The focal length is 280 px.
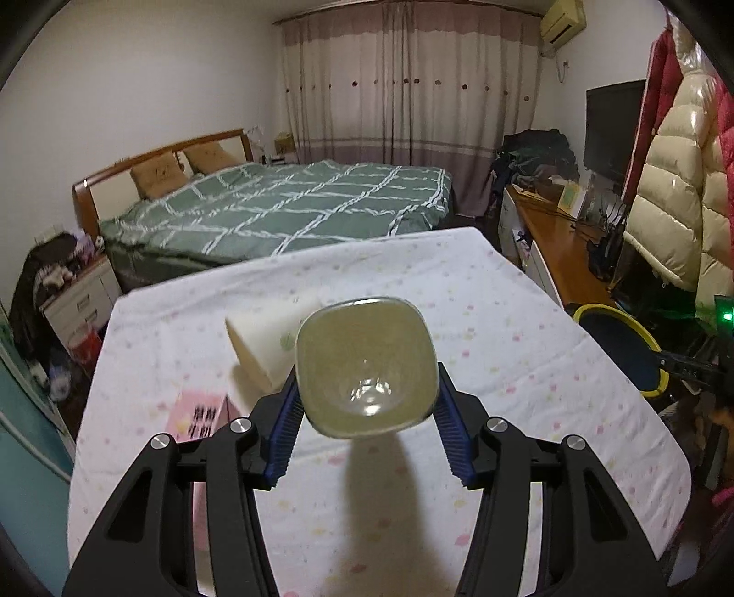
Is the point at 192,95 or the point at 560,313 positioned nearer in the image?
the point at 560,313

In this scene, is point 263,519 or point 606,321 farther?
point 606,321

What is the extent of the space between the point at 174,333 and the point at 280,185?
1651mm

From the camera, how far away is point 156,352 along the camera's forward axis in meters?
0.265

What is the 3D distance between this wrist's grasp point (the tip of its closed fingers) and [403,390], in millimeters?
47

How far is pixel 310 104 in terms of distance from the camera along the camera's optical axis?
2625 mm

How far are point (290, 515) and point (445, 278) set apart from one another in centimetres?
33.6

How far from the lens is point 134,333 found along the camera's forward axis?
287 mm

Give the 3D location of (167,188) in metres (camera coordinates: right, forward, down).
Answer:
(-1.461, 1.594, -0.855)

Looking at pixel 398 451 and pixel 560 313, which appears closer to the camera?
pixel 398 451

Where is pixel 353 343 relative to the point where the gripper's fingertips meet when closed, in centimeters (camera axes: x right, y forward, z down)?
(-0.3, -3.8, -2.1)

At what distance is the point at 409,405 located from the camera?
8.5cm

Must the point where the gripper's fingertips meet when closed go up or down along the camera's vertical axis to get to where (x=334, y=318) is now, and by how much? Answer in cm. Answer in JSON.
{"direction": "up", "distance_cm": 2.9}

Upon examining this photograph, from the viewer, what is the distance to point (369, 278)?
0.383m

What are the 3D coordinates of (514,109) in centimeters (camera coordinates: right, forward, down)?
(153.1, 207.4, -197.0)

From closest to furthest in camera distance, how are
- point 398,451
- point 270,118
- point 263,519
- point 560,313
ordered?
point 263,519 → point 398,451 → point 560,313 → point 270,118

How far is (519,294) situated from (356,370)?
347 mm

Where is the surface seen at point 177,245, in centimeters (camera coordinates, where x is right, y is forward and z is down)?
(-80.4, 101.1, -25.0)

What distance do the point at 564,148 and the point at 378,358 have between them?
260.4 centimetres

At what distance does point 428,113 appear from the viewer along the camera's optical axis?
236.7 cm

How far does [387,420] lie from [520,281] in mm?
376

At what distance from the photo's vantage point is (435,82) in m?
2.144

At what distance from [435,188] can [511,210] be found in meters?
0.566

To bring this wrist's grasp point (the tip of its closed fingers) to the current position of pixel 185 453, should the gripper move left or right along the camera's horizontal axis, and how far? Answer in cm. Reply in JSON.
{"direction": "left", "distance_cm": 5.3}

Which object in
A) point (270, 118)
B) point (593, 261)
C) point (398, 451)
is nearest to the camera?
point (398, 451)

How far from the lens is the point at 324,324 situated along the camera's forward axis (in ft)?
0.317

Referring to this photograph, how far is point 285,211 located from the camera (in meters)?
1.225
